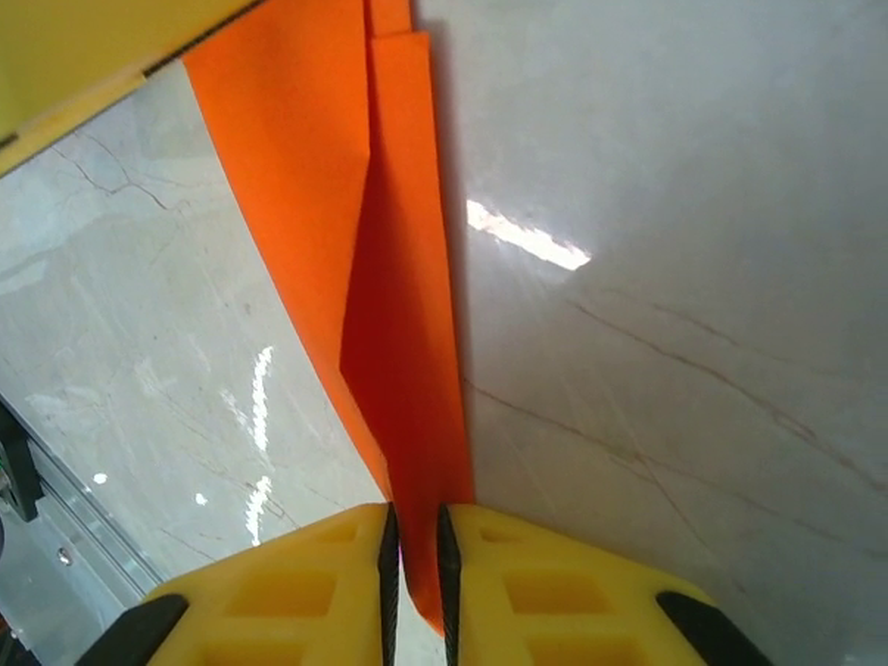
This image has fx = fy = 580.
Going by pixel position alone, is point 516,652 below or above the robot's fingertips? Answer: Below
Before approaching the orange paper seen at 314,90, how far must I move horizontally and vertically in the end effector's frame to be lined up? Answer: 0.014 meters left, then 0.066 meters up
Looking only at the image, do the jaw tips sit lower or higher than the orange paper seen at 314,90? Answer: Lower
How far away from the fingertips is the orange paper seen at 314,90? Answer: About 0.068 meters
